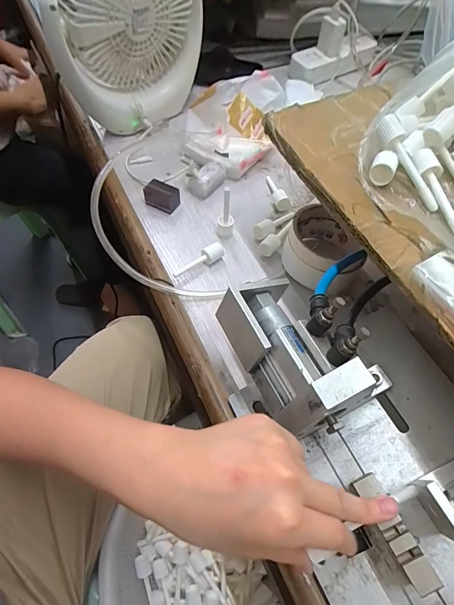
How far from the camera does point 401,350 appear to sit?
11.68 inches

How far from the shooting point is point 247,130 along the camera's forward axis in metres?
0.518

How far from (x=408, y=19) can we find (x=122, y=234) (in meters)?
0.606

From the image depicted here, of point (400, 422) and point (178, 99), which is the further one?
point (178, 99)

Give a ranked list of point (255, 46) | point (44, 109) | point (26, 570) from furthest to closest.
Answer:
point (44, 109)
point (255, 46)
point (26, 570)

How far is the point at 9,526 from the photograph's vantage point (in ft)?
1.125

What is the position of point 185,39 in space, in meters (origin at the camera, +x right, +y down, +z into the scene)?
(-0.055, -0.348, 0.523)

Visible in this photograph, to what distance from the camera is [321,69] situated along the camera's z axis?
2.030 feet

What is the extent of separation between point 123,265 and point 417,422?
0.997 feet

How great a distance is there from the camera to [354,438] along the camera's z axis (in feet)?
0.902

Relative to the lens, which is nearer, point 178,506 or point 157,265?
point 178,506

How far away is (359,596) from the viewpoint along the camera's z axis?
0.232 m

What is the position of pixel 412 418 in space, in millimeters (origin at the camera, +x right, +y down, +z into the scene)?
(141, 90, 270)

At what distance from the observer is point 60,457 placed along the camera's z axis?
0.223m

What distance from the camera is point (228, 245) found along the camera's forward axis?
441mm

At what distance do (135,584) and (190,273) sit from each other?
1.267 feet

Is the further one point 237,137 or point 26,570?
point 237,137

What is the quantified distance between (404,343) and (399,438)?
0.078m

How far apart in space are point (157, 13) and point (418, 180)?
386 mm

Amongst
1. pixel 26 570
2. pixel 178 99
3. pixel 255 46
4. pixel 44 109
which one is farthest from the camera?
pixel 44 109

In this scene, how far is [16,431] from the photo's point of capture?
0.797ft

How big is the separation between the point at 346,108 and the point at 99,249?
52.20 inches

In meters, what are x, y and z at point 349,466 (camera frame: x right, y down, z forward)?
(0.094, 0.126, 0.268)
